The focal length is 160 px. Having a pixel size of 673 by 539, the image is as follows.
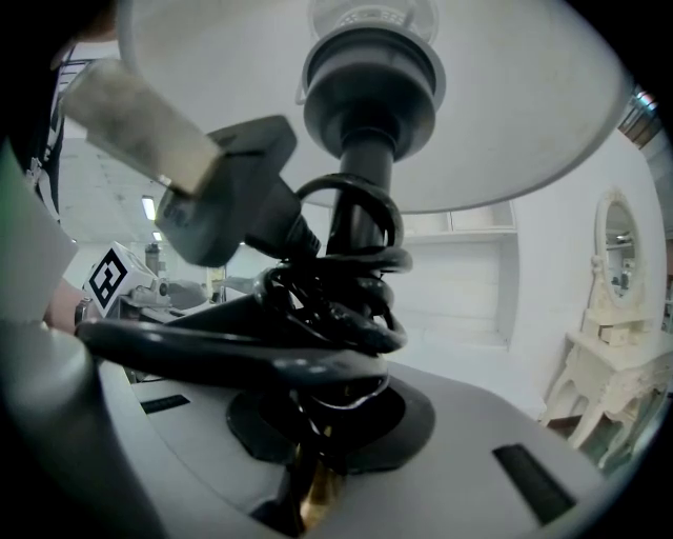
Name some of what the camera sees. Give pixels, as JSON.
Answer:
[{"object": "black cord", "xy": [337, 285]}, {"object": "shade", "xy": [505, 116]}]

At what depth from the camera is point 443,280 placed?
0.787 meters

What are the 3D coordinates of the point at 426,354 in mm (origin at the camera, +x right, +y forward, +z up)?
(368, 561, -351)

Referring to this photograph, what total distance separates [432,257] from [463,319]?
15.25 inches

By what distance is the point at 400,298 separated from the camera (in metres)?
0.932

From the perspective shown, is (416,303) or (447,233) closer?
(447,233)

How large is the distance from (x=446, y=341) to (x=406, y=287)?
37.7 cm

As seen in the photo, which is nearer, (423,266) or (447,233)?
(447,233)

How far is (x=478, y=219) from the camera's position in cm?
61.1

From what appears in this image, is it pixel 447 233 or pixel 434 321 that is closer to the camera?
pixel 447 233

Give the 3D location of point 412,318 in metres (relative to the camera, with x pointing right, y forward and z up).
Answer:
(0.455, 0.884, -0.296)

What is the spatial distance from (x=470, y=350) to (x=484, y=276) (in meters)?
0.391

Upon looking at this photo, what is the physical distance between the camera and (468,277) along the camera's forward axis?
2.317ft

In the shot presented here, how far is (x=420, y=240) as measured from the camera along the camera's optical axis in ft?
2.452

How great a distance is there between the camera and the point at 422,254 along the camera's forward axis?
0.853 m

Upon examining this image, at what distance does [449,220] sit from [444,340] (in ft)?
1.809

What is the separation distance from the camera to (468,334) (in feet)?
2.105

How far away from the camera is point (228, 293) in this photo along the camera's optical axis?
1.002 m
